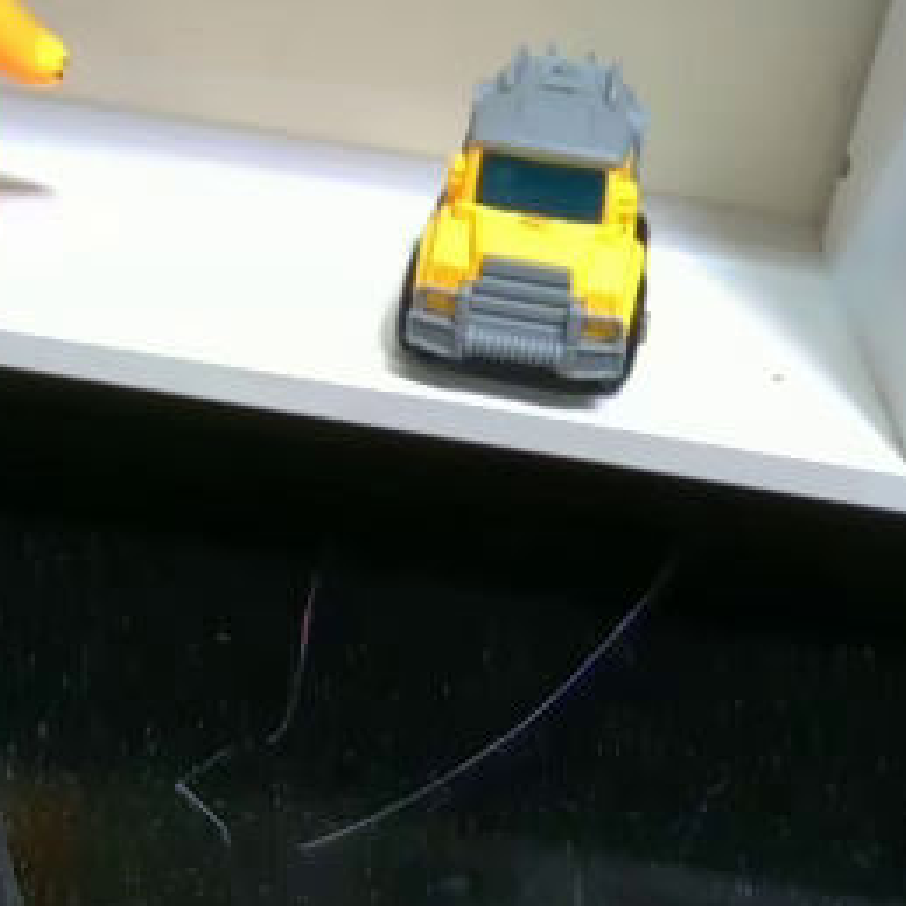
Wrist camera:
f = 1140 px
estimated depth of the yellow truck @ (526, 218): 27.6 centimetres
object width the yellow truck @ (526, 218): 5.1 centimetres
